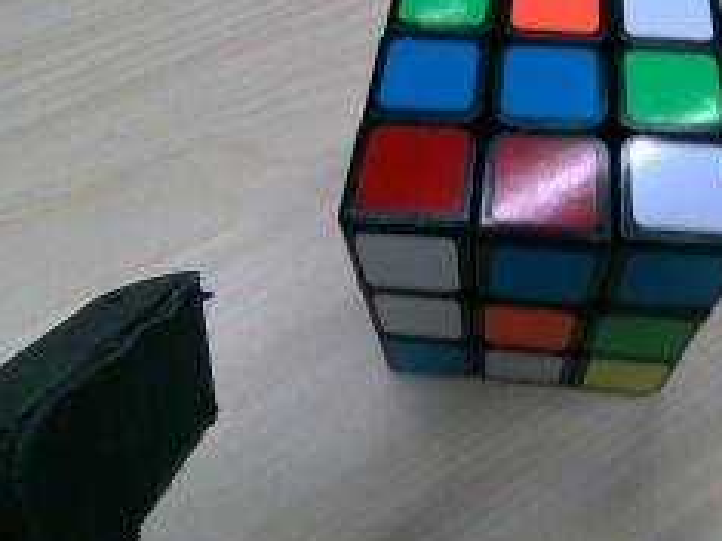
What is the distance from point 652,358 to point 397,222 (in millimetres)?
56

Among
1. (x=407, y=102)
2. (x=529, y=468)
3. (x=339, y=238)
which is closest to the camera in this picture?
(x=407, y=102)

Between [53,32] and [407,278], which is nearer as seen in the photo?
[407,278]

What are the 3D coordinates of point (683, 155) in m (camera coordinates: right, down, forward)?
(0.046, -0.016, 0.088)

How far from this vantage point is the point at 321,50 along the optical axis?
191 mm

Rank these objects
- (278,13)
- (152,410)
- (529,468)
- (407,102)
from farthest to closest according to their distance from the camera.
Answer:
(278,13)
(529,468)
(407,102)
(152,410)

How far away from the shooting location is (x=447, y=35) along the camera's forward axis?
0.107m

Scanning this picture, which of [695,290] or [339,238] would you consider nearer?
[695,290]

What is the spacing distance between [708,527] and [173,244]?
5.14 inches

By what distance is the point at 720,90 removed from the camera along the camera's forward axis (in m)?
0.093

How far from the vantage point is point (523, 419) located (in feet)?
0.432

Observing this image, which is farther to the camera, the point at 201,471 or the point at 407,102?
the point at 201,471

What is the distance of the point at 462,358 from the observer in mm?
127

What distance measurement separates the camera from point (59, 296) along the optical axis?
164 mm

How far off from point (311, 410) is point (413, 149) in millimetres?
66

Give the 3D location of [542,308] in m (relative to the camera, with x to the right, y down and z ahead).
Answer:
(0.029, 0.006, 0.104)

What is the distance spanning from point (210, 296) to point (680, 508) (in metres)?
0.108

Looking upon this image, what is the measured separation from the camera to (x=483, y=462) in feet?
0.424

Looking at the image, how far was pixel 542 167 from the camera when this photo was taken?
0.091 m

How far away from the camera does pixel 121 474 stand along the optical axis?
0.073m

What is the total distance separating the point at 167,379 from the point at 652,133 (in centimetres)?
7.2

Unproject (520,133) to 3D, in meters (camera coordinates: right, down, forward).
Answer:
(0.023, -0.020, 0.095)
